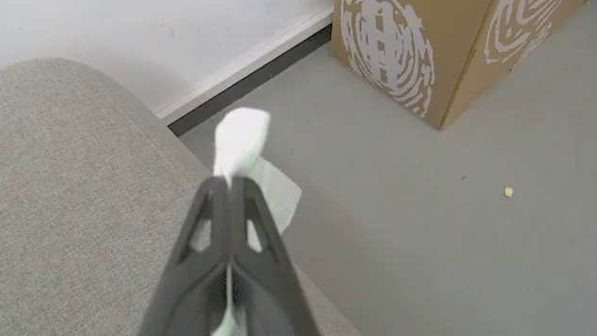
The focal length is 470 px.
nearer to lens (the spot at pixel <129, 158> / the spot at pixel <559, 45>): the spot at pixel <129, 158>
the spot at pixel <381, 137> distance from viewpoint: 76.7 centimeters
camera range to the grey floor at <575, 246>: 66.9 centimeters
